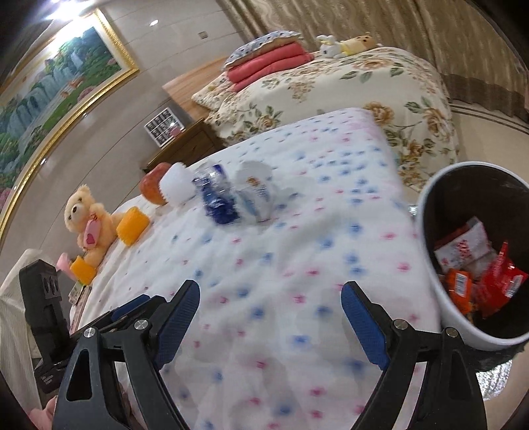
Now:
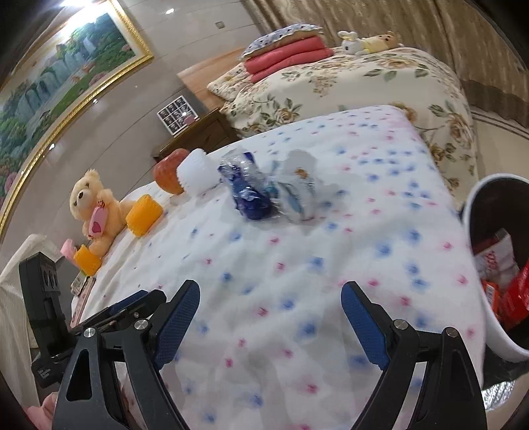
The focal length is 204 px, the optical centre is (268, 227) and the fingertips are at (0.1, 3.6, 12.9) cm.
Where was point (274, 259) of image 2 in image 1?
[235, 256]
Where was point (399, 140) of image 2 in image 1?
[355, 141]
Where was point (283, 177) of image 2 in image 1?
[238, 186]
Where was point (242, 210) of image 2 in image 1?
[211, 216]
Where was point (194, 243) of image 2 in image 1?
[174, 248]
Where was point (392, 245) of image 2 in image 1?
[333, 238]
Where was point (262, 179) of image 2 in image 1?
[228, 188]
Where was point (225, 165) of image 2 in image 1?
[197, 177]
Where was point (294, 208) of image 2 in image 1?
[249, 212]
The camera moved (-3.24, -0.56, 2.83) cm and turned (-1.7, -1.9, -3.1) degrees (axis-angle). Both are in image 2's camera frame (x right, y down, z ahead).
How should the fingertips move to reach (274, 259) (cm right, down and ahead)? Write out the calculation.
Same point in image 1: (235, 256)
Lens distortion: small
Without the rotation = (235, 256) rotated by (1.7, 1.9, 3.1) degrees = (241, 248)
Parallax in x = 241 - 274 = -33 px
Pixels from centre = 241 - 268 = -27 px
Depth = (focal length * move right - pixels from centre * move ahead) / parallax = (204 * (-3.24) - (-27) * 2.83) / (-33) = (-660.96 - (-76.41)) / (-33) = -584.55 / (-33) = 17.7 cm
Right of the camera = (x - centre x) * depth / focal length = (274 - 268) * 17.7 / 204 = 0.5 cm
Down from the camera = (y - centre y) * depth / focal length = (259 - 227) * 17.7 / 204 = 2.8 cm
From the fingertips = (right, down, depth) - fingertips = (0.5, 2.8, 17.7) - (0.1, 3.6, 12.9) = (0.4, -0.8, 4.8) cm
If I closed now, would that point be between the fingertips? no
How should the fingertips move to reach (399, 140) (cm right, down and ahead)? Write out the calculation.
Same point in image 1: (355, 141)
Lens distortion: too large to triangulate
Depth by eye ≈ 18.6 cm
Right of the camera ≈ 15.3 cm
Down from the camera ≈ -10.1 cm
From the fingertips = (right, down, depth) - fingertips = (15.3, -10.1, 18.6) - (0.1, 3.6, 12.9) = (15.2, -13.7, 5.7) cm
If I closed now, would that point be between the fingertips? no
